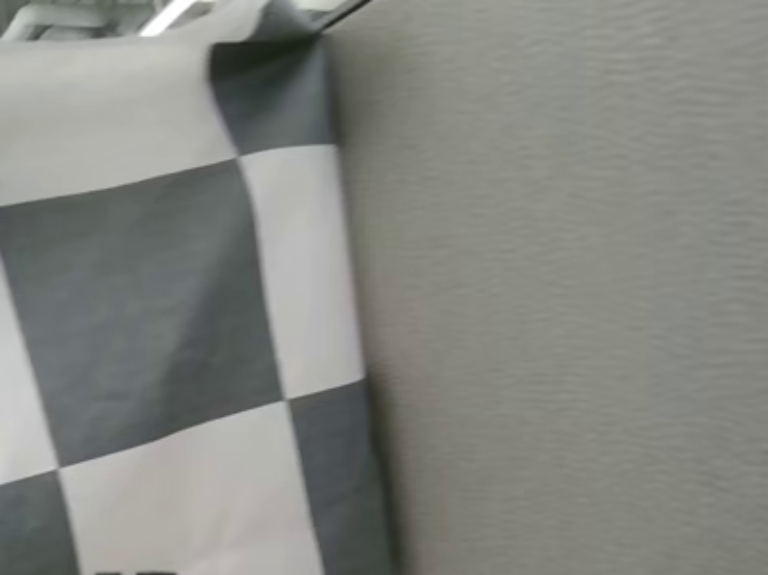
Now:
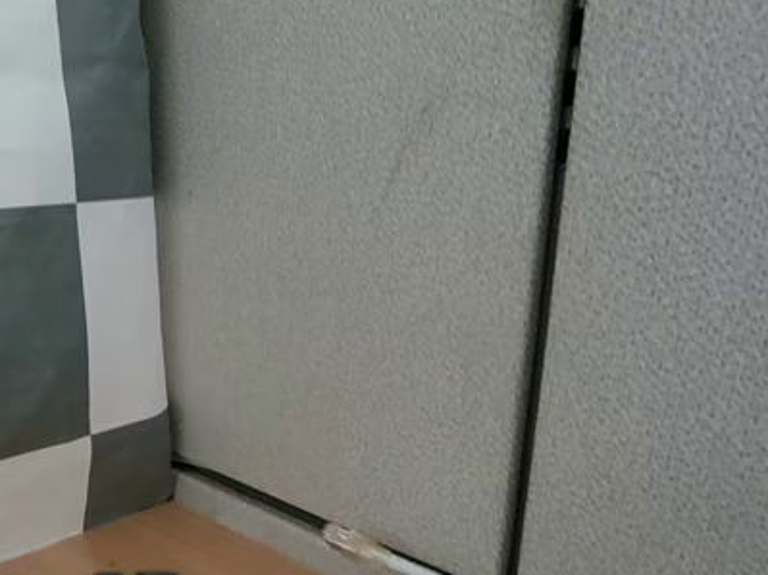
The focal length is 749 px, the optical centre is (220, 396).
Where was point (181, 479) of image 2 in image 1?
out of view
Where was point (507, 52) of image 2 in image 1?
out of view
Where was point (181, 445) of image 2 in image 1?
out of view
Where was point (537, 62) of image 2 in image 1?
out of view
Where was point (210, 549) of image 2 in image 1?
out of view
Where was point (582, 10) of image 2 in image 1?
out of view
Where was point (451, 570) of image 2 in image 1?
out of view
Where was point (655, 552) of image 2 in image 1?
out of view
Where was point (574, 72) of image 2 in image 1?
out of view
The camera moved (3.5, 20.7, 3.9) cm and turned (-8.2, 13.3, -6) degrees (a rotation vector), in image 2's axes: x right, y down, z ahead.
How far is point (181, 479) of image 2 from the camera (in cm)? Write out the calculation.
Match in image 1: out of view, so can't triangulate
Depth by eye ≈ 60.2 cm
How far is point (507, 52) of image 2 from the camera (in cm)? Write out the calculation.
Match in image 1: out of view, so can't triangulate
Depth by eye ≈ 34.0 cm
